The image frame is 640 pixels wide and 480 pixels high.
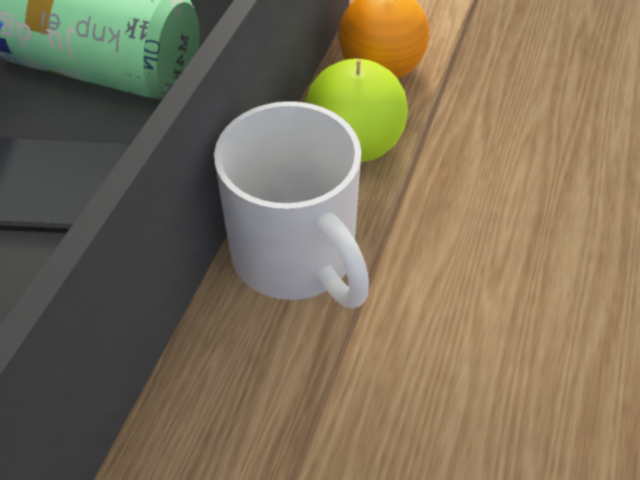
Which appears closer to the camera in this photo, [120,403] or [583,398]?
[120,403]

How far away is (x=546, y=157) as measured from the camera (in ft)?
5.325

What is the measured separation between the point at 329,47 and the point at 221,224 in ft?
0.641

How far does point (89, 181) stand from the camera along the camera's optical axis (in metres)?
0.438

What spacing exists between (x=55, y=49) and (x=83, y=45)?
2.3 centimetres

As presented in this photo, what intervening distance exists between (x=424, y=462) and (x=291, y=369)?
900 mm

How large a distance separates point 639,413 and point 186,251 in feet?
3.699

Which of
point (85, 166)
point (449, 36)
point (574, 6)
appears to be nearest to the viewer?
point (85, 166)

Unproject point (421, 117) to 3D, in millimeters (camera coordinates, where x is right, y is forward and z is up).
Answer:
(71, 490, 85)

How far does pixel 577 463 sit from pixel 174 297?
3.385 ft

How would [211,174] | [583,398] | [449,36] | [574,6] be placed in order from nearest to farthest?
[211,174] → [449,36] → [583,398] → [574,6]

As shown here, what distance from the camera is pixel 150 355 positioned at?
36.4cm

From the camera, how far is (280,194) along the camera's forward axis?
0.434 metres

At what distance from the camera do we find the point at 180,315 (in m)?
0.390

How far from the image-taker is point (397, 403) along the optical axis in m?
1.260

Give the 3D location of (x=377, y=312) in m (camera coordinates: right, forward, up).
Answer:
(0.112, 1.373, -0.142)

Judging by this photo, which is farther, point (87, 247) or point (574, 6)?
point (574, 6)

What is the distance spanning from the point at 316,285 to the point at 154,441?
4.66 inches

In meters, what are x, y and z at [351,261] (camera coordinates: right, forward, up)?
(0.015, 0.336, -0.010)

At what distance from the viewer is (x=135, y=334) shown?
339 millimetres

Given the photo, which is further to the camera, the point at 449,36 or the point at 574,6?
the point at 574,6

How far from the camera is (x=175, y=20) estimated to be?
0.456m

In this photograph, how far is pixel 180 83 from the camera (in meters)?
0.331
